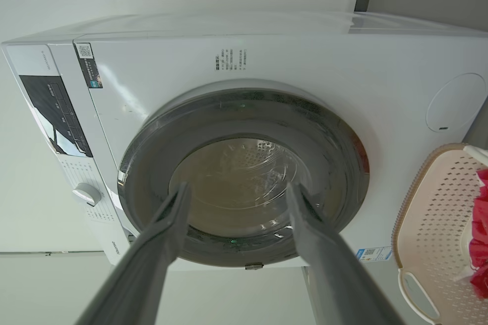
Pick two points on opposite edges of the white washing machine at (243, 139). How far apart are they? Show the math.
Actual size ≈ 80.6 cm
Opposite edges: (49, 146), (466, 132)
Size in pixels = sqrt((466 - 49)^2 + (146 - 132)^2) = 417 px
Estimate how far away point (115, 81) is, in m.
0.38
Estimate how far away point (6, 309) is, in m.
1.29
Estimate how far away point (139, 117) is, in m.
0.42
